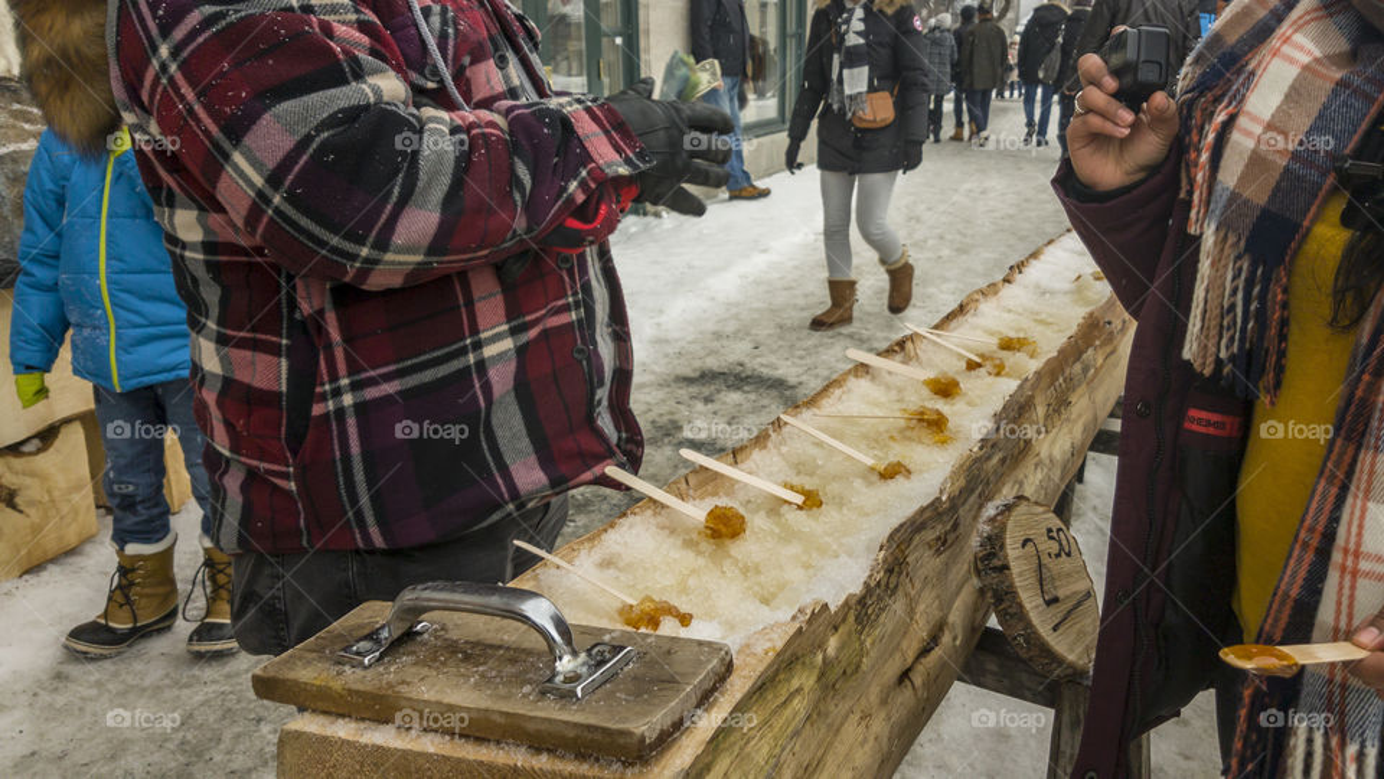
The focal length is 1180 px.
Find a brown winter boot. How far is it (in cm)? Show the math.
Location: (131, 602)
Endpoints: (90, 657), (176, 535)
Span in pixels = sqrt((176 - 90)**2 + (657 - 535)**2) = 149 px
Real span ~ 25.1 cm
Depth = focal length * real span / span in pixels = 1180 * 25.1 / 149 = 198.8 cm
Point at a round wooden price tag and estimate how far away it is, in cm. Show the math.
Location: (1038, 587)
Endpoints: (1004, 504), (1076, 675)
Span in pixels = sqrt((1076 - 1004)**2 + (675 - 504)**2) = 186 px
Real span ~ 21.1 cm
Depth = focal length * real span / span in pixels = 1180 * 21.1 / 186 = 133.9 cm
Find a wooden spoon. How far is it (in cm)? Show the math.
Location: (1288, 657)
Endpoints: (1223, 659), (1368, 652)
Span in pixels = sqrt((1368 - 1223)**2 + (659 - 652)**2) = 145 px
Real span ~ 11.5 cm
Depth = focal length * real span / span in pixels = 1180 * 11.5 / 145 = 93.6 cm
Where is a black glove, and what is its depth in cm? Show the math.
Location: (676, 146)
Endpoints: (639, 81), (705, 212)
Span in pixels = sqrt((705 - 639)**2 + (212 - 81)**2) = 147 px
Real span ~ 13.5 cm
Depth = focal length * real span / span in pixels = 1180 * 13.5 / 147 = 108.4 cm
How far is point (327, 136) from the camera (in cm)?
89.5
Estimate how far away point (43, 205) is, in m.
1.833
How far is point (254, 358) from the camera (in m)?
1.009
